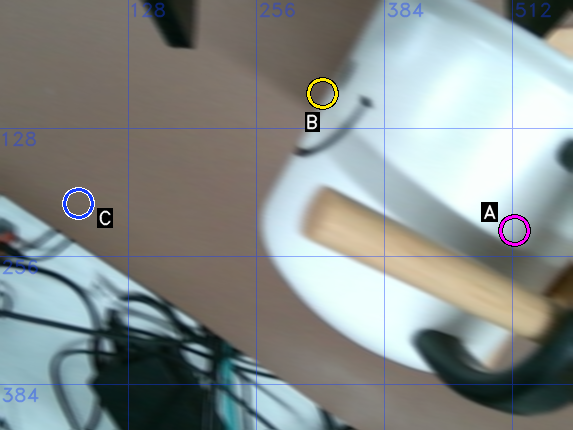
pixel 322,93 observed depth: 16.1 inches
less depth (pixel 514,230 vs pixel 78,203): pixel 514,230
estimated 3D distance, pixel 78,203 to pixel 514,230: 16.7 inches
